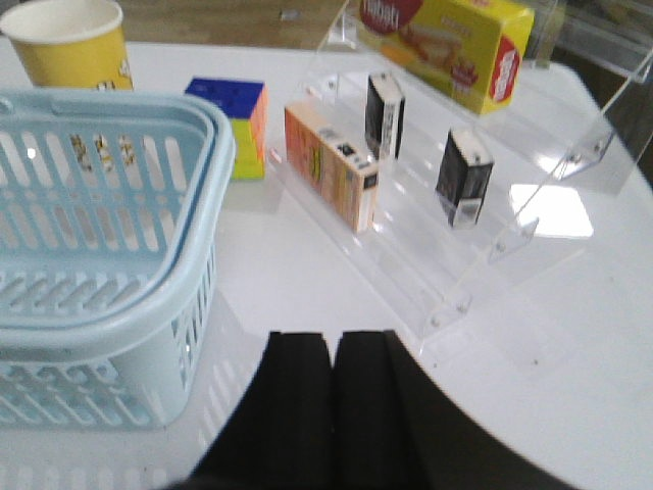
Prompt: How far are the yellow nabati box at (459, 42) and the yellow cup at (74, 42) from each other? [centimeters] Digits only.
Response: 35.9

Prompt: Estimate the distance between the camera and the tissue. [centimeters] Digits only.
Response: 40.4

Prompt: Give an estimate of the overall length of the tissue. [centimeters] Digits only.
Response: 8.1

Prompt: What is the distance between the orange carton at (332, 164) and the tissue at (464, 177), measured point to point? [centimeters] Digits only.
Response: 16.0

